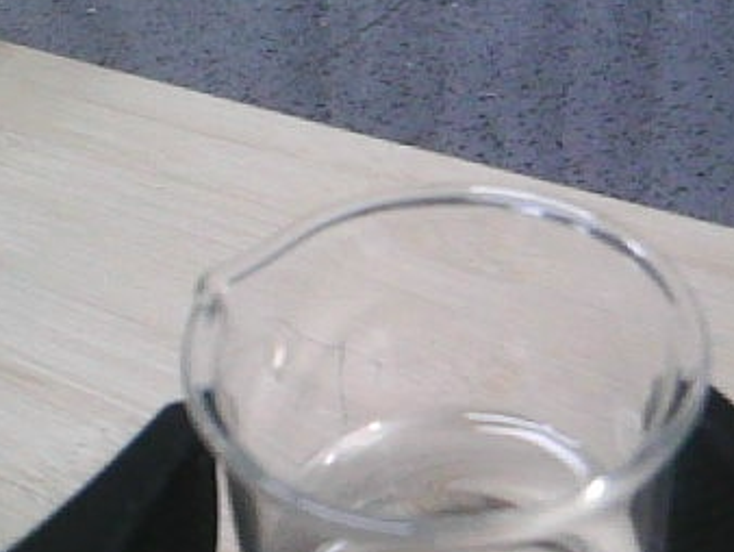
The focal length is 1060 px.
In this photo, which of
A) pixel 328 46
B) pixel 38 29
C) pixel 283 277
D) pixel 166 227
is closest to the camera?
pixel 283 277

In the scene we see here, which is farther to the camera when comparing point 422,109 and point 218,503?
point 422,109

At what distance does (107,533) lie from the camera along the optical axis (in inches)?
3.47

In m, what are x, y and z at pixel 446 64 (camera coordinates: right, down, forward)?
(0.024, -0.065, 0.321)

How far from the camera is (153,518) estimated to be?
0.310 feet

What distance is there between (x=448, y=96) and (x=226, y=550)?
7.05 inches

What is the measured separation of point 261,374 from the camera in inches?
4.31

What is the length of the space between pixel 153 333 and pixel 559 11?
0.21 meters

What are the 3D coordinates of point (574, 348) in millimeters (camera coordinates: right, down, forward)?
(25, 9, 127)

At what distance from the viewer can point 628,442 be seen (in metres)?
0.14

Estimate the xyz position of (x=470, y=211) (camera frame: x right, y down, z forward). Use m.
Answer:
(0.011, -0.007, 0.113)

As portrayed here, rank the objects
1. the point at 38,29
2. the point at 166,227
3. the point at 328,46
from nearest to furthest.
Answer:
the point at 166,227 < the point at 328,46 < the point at 38,29

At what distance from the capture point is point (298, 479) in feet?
0.42

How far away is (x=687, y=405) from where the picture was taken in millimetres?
110

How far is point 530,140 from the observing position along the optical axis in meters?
0.28

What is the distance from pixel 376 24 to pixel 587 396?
0.787ft

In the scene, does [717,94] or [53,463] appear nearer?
[53,463]

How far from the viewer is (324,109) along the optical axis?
11.93 inches

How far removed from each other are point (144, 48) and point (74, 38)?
0.03 metres

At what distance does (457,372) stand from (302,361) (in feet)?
0.07

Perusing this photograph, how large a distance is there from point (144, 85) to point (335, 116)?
53 mm

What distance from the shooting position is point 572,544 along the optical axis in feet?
0.35
